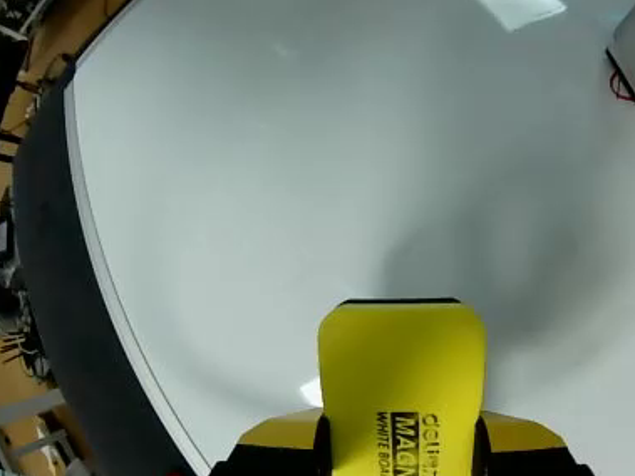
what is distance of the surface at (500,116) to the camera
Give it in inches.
Approx. 5.8 inches
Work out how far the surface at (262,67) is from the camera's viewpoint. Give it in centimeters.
Approx. 19.3 centimeters
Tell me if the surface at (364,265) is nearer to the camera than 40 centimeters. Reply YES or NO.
YES
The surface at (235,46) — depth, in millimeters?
Approx. 202 millimeters
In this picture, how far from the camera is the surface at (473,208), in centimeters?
Approx. 15.0 centimeters
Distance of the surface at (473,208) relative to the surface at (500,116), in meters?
Approx. 0.049 meters
